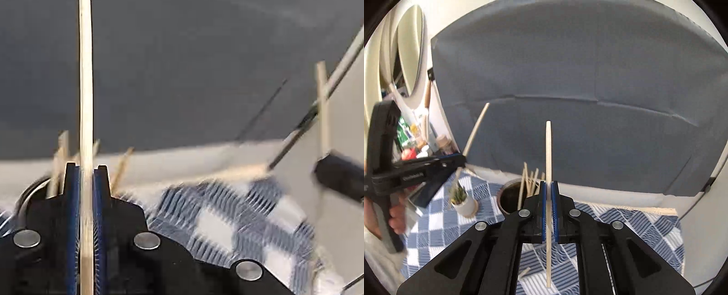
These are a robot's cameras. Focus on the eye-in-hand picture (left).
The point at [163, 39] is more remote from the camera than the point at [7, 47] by 10 cm.
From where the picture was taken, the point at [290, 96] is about 73 cm away.
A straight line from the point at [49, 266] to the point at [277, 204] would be 66 cm long.
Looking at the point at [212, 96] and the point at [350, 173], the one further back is the point at [212, 96].
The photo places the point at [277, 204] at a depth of 68 cm.
